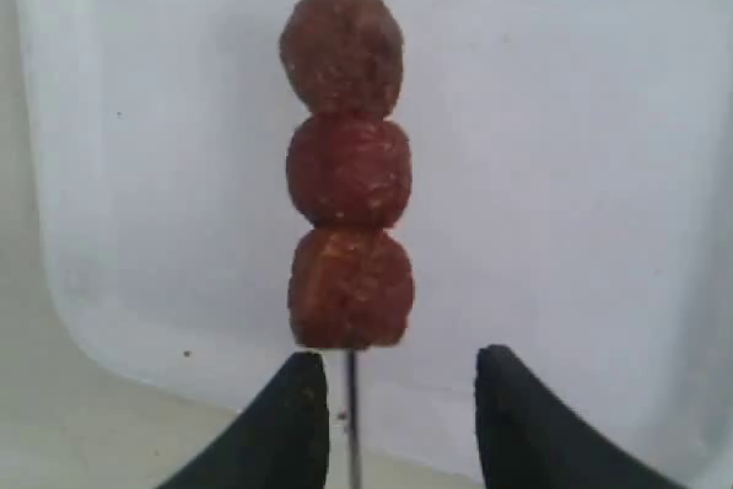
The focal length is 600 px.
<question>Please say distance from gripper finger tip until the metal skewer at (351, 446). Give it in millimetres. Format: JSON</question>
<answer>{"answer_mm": 62}</answer>
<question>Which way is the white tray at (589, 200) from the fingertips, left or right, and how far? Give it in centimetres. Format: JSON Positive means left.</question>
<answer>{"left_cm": -4.3}</answer>
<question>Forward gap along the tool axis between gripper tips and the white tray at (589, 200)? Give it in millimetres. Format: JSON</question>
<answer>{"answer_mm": 26}</answer>
